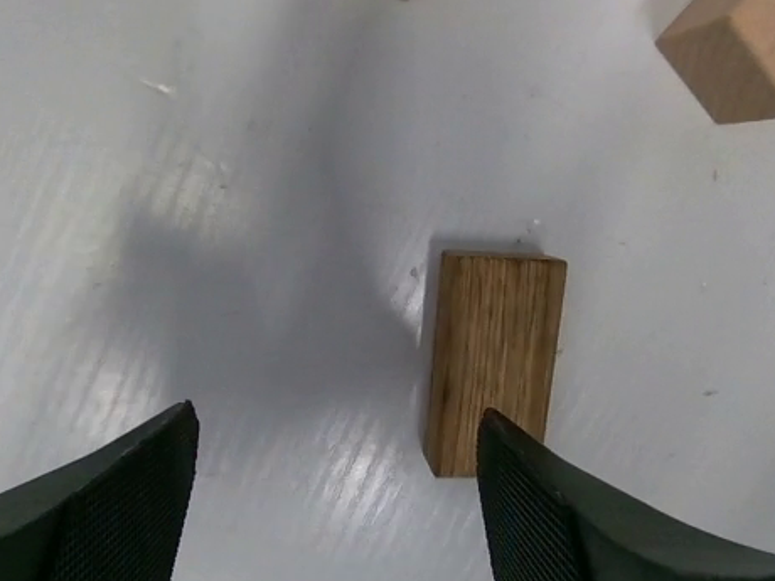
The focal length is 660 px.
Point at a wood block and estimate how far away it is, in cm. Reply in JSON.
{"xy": [492, 364], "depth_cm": 17.0}
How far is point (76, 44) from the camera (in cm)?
15.2
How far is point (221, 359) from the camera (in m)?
0.174
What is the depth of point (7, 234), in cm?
16.0
